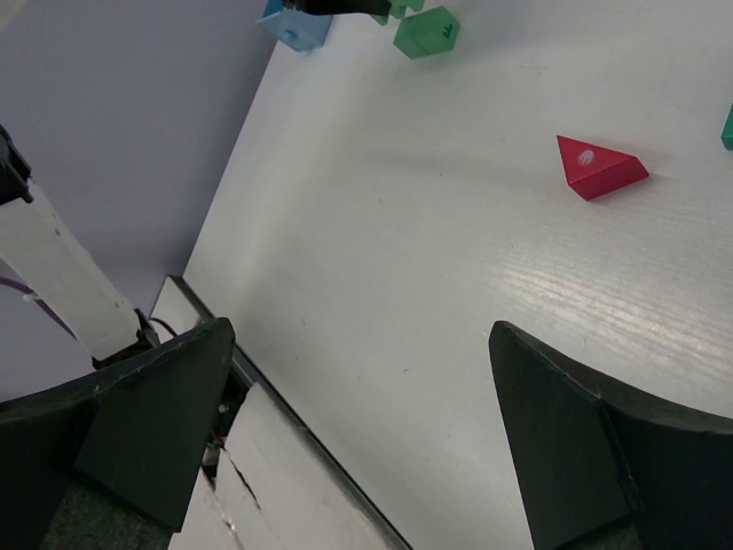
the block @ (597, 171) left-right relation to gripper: right
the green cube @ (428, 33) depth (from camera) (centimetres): 43
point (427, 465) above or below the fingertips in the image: below
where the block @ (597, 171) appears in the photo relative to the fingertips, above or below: above
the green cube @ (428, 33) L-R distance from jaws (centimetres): 5 to the right
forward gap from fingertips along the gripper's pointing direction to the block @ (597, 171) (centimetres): 15
